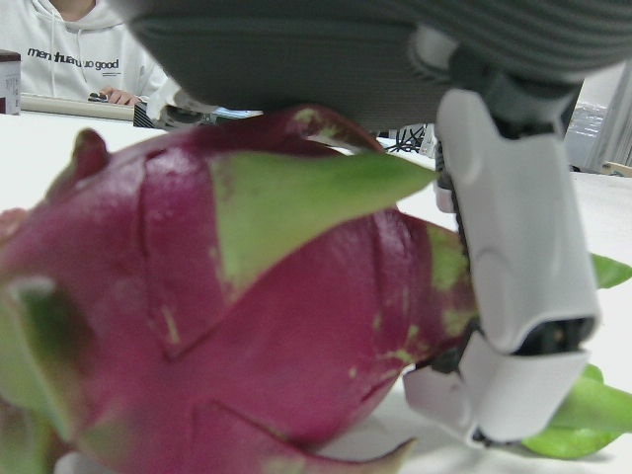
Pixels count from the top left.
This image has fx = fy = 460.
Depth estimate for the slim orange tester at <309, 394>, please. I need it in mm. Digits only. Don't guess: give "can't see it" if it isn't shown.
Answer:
can't see it
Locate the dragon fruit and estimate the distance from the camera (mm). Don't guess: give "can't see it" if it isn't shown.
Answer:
<246, 315>, 87 mm
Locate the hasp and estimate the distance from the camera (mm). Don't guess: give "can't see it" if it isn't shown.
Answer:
can't see it
